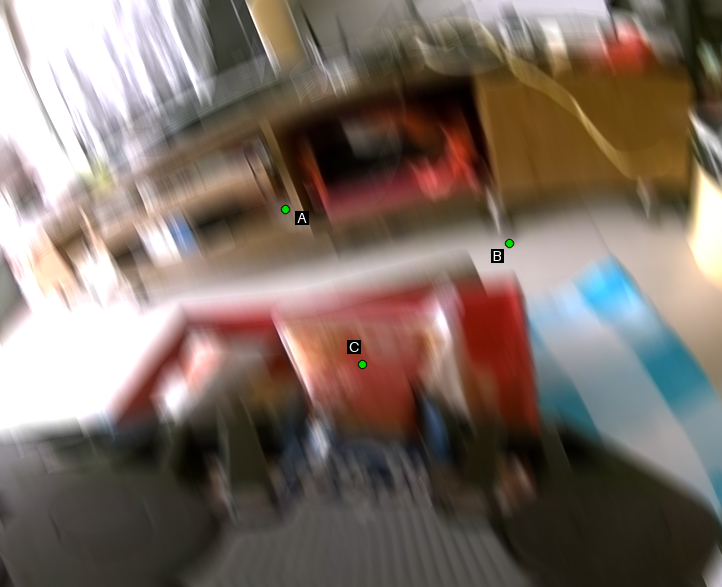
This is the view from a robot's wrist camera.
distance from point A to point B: 0.547 m
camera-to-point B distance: 0.754 m
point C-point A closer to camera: point C
